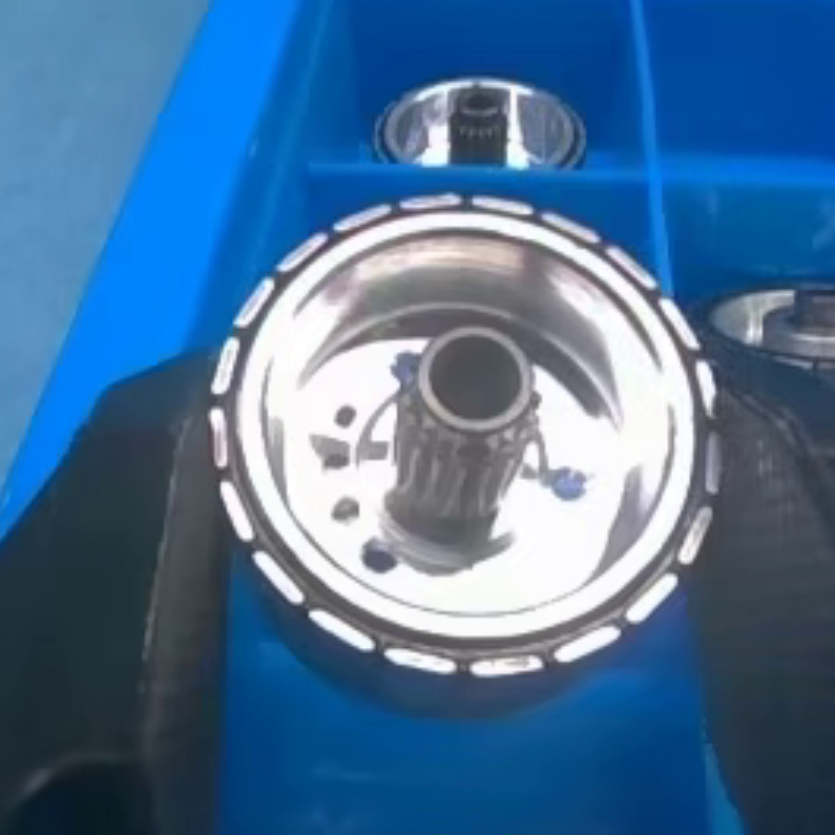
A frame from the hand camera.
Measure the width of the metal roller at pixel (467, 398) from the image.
Approx. 3.7 centimeters
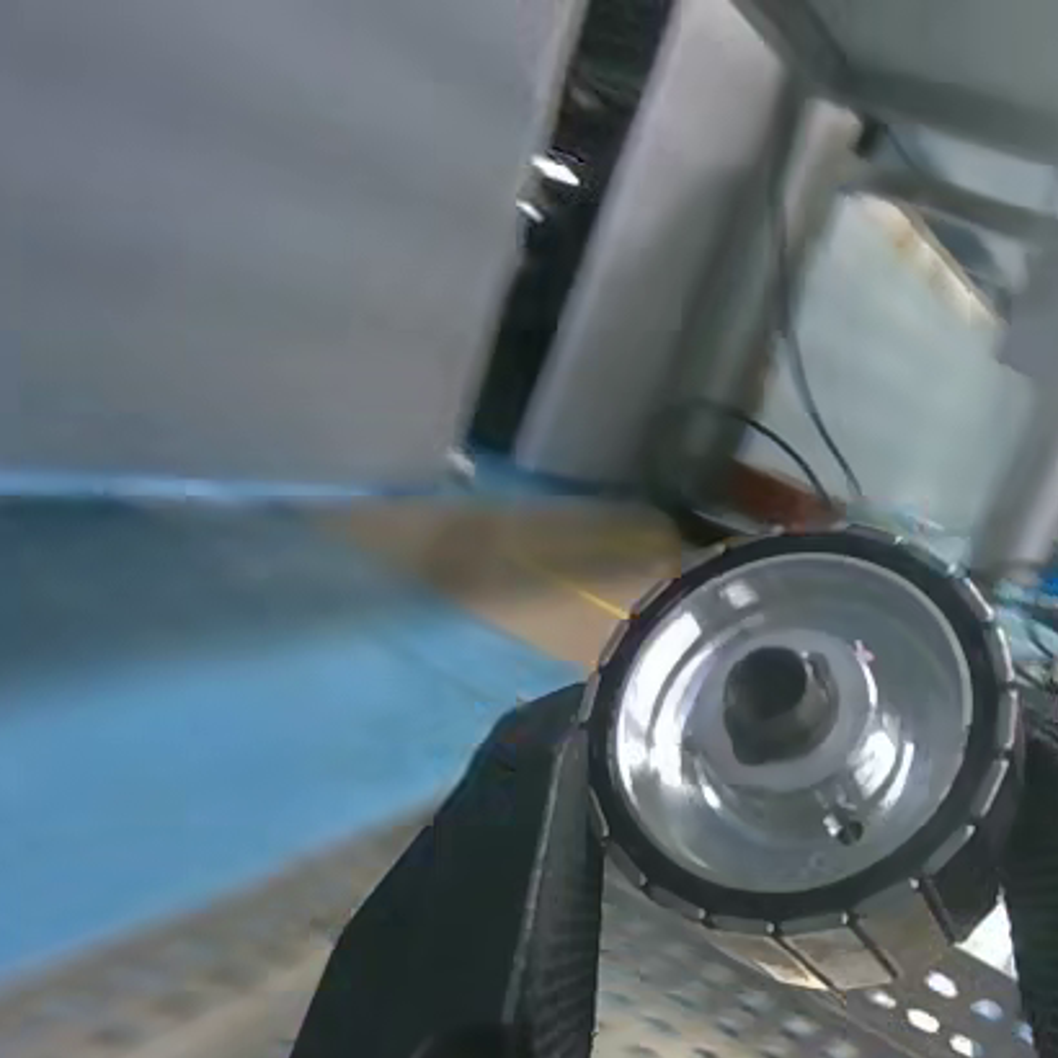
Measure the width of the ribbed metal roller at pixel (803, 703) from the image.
Approx. 3.7 centimeters
